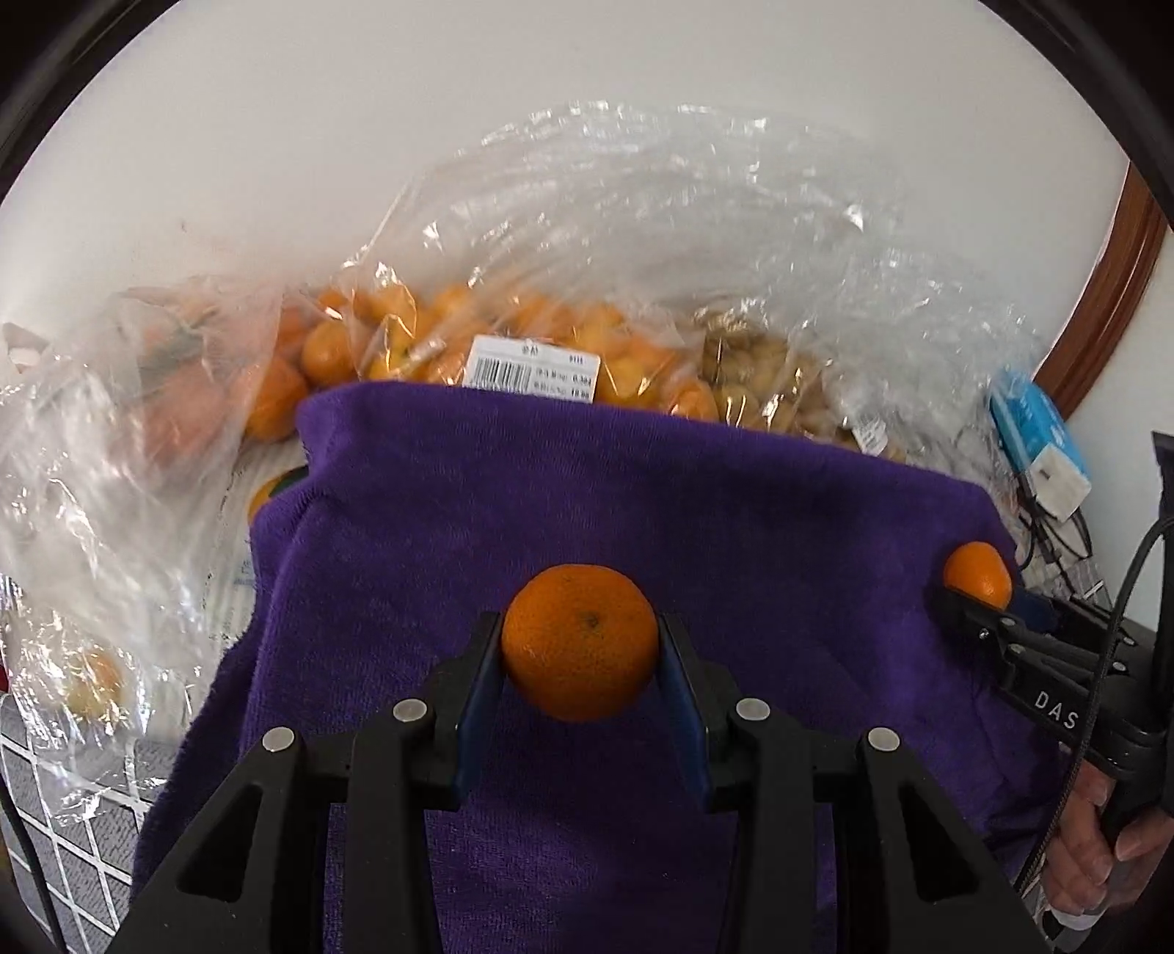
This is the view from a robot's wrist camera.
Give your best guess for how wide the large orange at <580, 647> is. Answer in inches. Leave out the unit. 1.5
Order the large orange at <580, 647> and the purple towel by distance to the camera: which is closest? large orange
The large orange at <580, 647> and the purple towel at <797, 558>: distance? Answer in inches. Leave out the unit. 4.7
